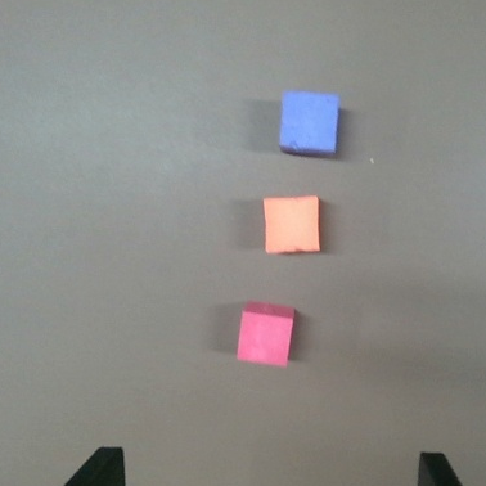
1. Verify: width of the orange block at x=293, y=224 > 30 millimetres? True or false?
True
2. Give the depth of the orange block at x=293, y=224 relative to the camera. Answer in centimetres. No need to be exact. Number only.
56
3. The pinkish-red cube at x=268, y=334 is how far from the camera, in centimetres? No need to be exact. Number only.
59
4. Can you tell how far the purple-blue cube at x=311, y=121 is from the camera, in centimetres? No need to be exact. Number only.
54
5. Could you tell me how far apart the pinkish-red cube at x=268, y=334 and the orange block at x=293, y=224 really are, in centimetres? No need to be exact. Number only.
13
